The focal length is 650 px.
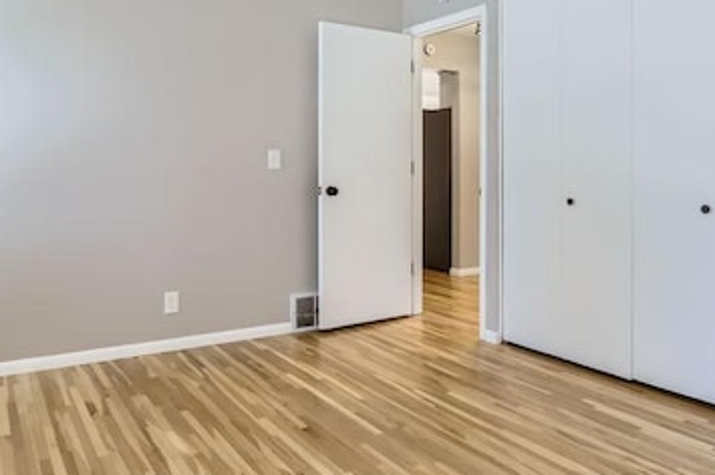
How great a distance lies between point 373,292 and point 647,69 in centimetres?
236

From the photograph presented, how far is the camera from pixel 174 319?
4.03 m

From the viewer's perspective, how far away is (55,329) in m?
3.69

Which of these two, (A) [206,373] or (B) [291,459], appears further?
(A) [206,373]

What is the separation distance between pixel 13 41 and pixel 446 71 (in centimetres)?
424

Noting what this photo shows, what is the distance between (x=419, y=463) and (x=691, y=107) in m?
1.99

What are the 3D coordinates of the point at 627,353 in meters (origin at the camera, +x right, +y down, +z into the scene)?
(1.37, 0.57, 3.35)

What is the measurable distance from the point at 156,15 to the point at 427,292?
3199mm

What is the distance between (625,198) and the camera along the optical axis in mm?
3281

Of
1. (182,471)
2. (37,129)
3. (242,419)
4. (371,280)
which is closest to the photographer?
(182,471)

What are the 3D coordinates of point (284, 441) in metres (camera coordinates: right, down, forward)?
(-0.29, 0.80, 2.72)

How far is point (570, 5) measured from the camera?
11.2 feet

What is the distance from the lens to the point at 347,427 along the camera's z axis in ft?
9.33

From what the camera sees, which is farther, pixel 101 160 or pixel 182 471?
pixel 101 160

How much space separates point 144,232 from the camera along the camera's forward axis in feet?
12.7

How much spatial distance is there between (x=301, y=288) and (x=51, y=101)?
6.35 feet

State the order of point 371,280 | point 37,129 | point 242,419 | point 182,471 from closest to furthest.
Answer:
1. point 182,471
2. point 242,419
3. point 37,129
4. point 371,280

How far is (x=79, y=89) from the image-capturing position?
361cm

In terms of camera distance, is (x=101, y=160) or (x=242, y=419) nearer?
(x=242, y=419)

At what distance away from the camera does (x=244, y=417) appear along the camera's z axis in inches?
117

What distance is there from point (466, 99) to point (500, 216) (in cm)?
288

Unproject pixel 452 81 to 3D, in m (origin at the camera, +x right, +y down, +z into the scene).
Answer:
(0.99, -1.64, 6.62)

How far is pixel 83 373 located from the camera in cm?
361
